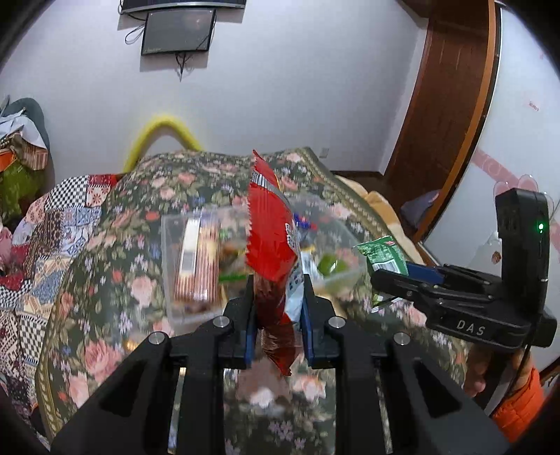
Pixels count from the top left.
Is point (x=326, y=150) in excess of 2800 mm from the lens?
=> Nope.
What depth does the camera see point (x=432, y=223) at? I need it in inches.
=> The camera is 45.0 in from point (x=432, y=223).
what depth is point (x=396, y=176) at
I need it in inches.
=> Estimated at 79.7 in.
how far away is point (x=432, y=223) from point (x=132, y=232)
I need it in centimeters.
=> Straight line: 149.6 cm.
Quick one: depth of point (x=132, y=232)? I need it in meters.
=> 0.306 m or so.
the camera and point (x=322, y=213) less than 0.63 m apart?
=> Yep.
